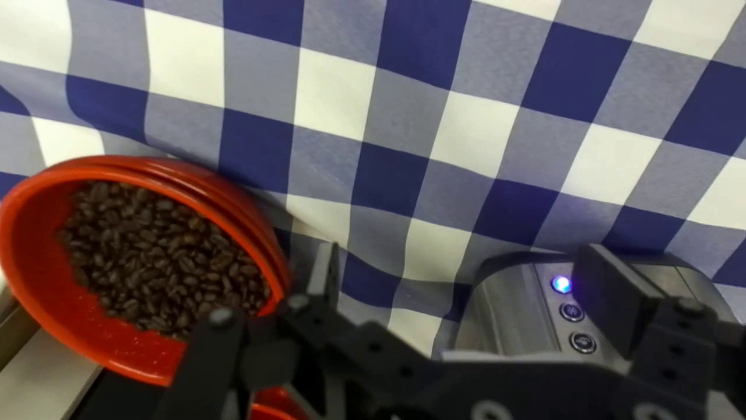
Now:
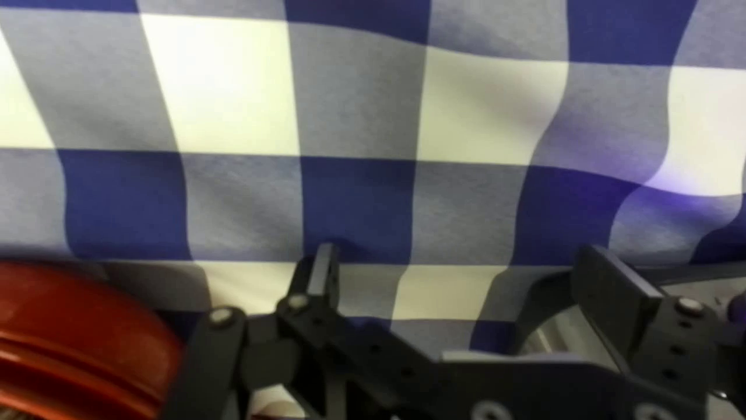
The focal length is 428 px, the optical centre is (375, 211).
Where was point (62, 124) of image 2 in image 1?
[233, 94]
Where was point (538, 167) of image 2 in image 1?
[501, 180]
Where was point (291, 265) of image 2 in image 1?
[337, 208]
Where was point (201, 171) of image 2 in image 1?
[303, 138]
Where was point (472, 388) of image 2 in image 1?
on the gripper
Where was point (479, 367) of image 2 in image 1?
on the gripper
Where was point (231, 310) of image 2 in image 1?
on the gripper
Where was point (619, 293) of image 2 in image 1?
on the gripper
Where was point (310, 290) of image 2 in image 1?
on the gripper
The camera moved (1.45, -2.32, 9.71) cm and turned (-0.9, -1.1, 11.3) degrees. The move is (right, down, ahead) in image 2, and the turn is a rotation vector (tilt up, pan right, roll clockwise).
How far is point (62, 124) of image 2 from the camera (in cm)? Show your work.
Same point in image 1: (233, 94)
Lens distortion: small
With the camera's turn undone = (233, 94) rotated by (0.9, 1.1, -11.3) degrees = (221, 117)
Parallax in x = 221 - 62 = 159 px
Pixels from centre = 221 - 375 = -154 px
Depth = (focal length · move right - pixels from centre · move ahead) / parallax = (428 · 1.45 - (-154) · 9.71) / 159 = (620.6 - (-1495.34)) / 159 = 2115.94 / 159 = 13.3 cm
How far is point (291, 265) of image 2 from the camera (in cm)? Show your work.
Same point in image 1: (337, 208)
Lens distortion: small
With the camera's turn undone = (337, 208) rotated by (0.9, 1.1, -11.3) degrees = (345, 208)
Parallax in y = 208 - 265 = -57 px
Pixels from centre = 208 - 211 = -3 px
Depth = (focal length · move down - pixels from centre · move ahead) / parallax = (428 · (-2.32) - (-3) · 9.71) / (-57) = (-992.96 - (-29.13)) / (-57) = -963.83 / (-57) = 16.9 cm
